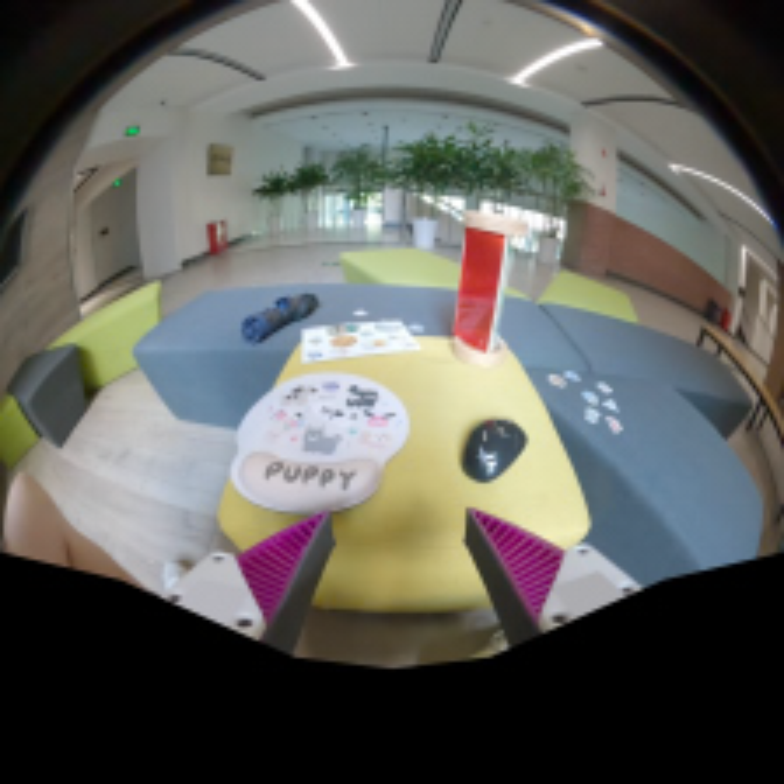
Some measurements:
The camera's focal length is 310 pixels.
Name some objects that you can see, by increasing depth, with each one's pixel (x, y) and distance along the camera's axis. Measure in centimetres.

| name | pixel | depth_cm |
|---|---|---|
| black computer mouse | [491, 449] | 31.8 |
| lime green bench | [565, 288] | 120.0 |
| lime green bench | [404, 267] | 122.9 |
| green potted plant | [554, 173] | 287.7 |
| green potted plant | [474, 152] | 290.2 |
| green potted plant | [428, 166] | 301.0 |
| red fire extinguisher box | [215, 232] | 412.0 |
| green potted plant | [358, 173] | 497.4 |
| green potted plant | [306, 180] | 498.1 |
| green potted plant | [271, 187] | 498.6 |

